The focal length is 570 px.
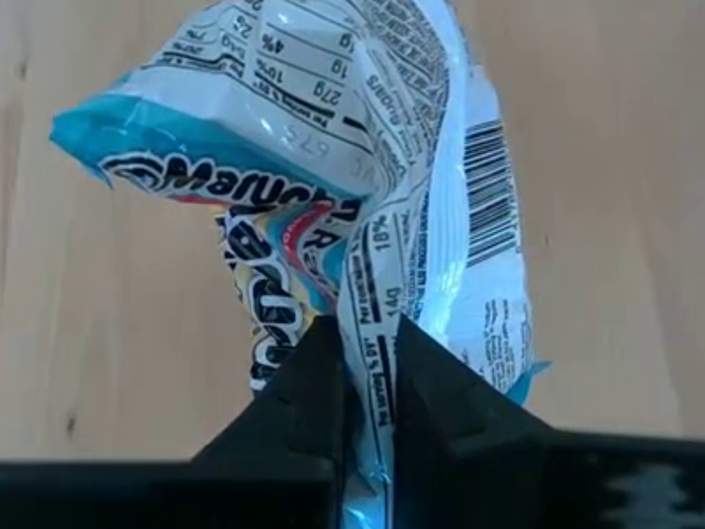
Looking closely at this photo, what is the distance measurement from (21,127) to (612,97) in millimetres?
237

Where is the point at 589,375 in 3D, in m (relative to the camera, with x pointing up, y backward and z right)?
(-0.038, -0.206, 0.080)

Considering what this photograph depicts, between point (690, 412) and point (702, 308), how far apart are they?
0.121 feet

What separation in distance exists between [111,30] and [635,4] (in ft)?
0.722

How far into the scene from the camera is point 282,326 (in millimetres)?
118

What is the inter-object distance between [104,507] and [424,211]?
2.98 inches

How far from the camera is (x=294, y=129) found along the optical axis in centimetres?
9.8

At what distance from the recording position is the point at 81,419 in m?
0.189

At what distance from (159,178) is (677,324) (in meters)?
0.191

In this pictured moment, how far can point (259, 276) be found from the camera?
116mm

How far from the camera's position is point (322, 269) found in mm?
109

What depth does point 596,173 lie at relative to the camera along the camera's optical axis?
8.94 inches

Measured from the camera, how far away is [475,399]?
7.3cm

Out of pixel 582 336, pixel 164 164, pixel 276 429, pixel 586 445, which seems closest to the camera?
pixel 586 445

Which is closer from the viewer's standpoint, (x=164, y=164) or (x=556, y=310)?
(x=164, y=164)

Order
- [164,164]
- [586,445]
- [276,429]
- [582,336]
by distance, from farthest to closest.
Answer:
[582,336], [164,164], [276,429], [586,445]

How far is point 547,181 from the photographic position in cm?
22.5

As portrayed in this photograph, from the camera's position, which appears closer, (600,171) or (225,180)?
(225,180)

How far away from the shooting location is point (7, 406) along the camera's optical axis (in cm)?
18.8

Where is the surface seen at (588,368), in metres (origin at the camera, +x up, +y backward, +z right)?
(-0.035, -0.206, 0.080)

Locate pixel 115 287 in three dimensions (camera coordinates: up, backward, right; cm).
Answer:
(-0.8, -20.2, -8.7)

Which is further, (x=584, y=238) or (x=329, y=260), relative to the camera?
(x=584, y=238)

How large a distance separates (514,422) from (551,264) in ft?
0.519
